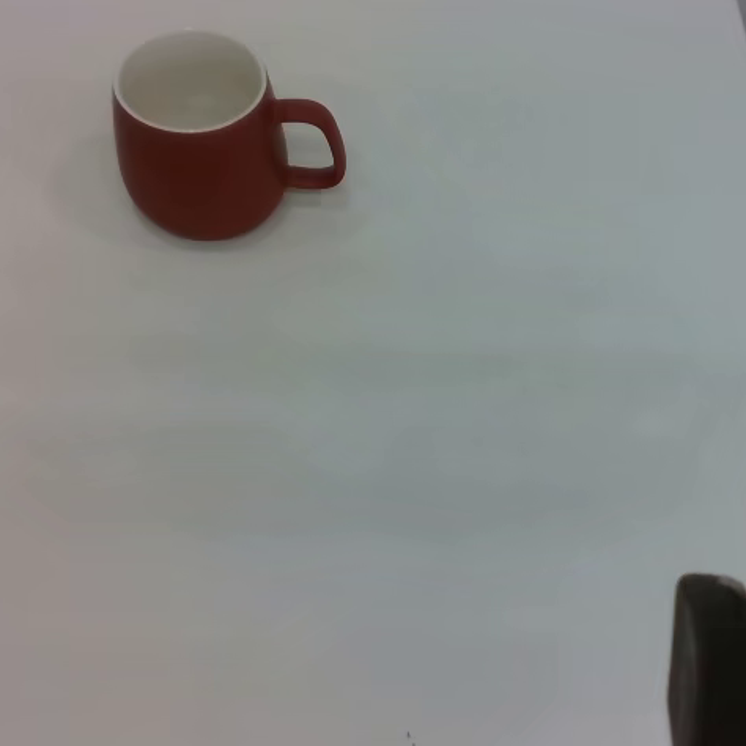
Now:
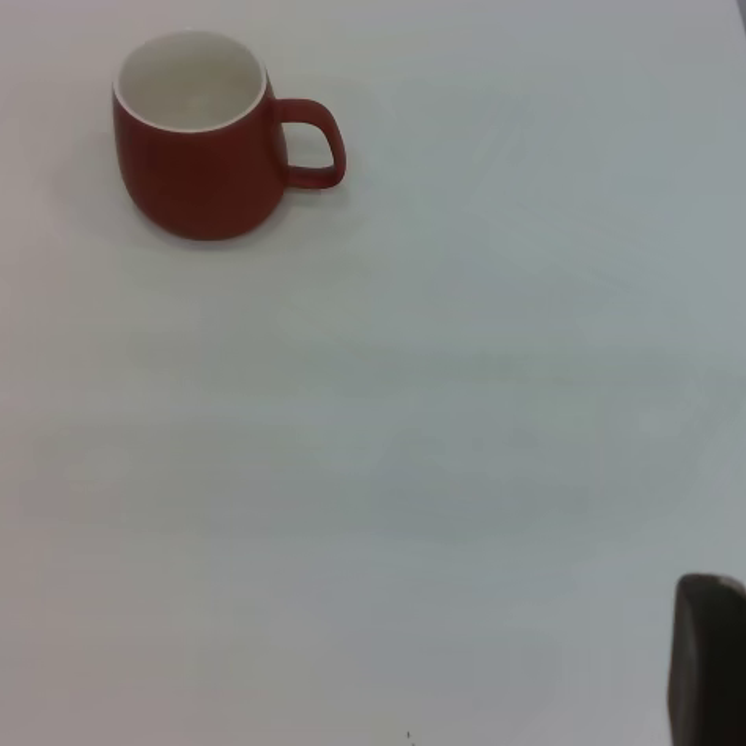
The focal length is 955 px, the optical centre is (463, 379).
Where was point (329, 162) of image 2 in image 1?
[329, 162]
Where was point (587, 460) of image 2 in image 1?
[587, 460]
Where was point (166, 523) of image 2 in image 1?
[166, 522]
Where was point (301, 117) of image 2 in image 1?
[301, 117]
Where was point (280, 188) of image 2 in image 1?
[280, 188]
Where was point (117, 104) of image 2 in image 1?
[117, 105]
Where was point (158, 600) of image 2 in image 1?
[158, 599]
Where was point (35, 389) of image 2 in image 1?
[35, 389]
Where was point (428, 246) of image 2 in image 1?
[428, 246]
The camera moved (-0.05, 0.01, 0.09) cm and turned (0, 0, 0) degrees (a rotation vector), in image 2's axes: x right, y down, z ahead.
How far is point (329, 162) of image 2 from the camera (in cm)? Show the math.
Same point in image 1: (329, 162)
Lens distortion: small
Corrected for the turn = (329, 162) rotated by (0, 0, 0) degrees = (329, 162)
Parallax in x = 329 − 329 = 0 px, too small to triangulate
Depth by eye ≈ 61.6 cm
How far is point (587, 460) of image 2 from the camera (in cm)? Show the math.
Same point in image 1: (587, 460)
Lens distortion: small
Corrected for the turn = (587, 460) rotated by (0, 0, 0) degrees = (587, 460)
Parallax in x = 587 − 587 = 0 px, too small to triangulate
Depth by eye ≈ 52.8 cm
